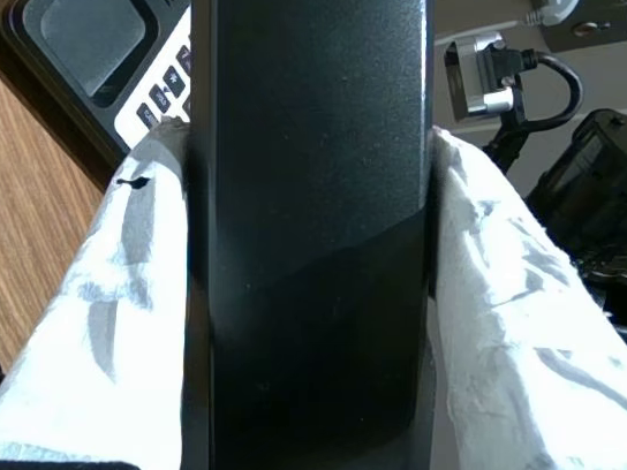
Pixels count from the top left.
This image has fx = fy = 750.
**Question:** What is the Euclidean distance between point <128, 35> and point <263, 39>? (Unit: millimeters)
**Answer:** 256 millimeters

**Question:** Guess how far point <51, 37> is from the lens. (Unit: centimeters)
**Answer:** 29.4 centimeters

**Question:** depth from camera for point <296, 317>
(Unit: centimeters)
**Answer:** 10.0 centimeters

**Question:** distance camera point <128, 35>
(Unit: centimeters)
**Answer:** 33.0 centimeters

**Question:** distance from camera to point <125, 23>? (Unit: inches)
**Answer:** 12.9 inches

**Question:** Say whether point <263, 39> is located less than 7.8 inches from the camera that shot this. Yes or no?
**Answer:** yes

